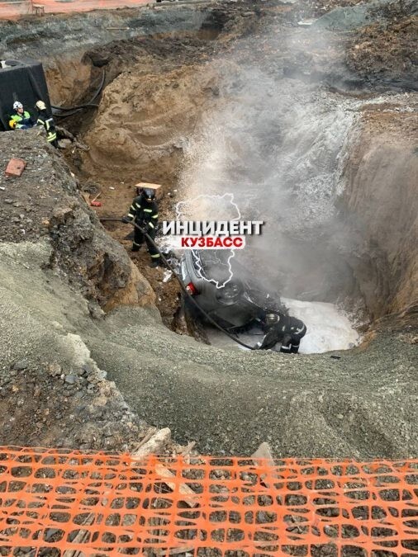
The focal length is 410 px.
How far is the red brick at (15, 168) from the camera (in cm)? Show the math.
Edges: (6, 167), (25, 167)
Physical span ~ 33.4 cm
Span in the image = 25 - 6 = 19 px
Depth = focal length * physical span / span in the image = 410 * 33.4 / 19 = 720.7 cm
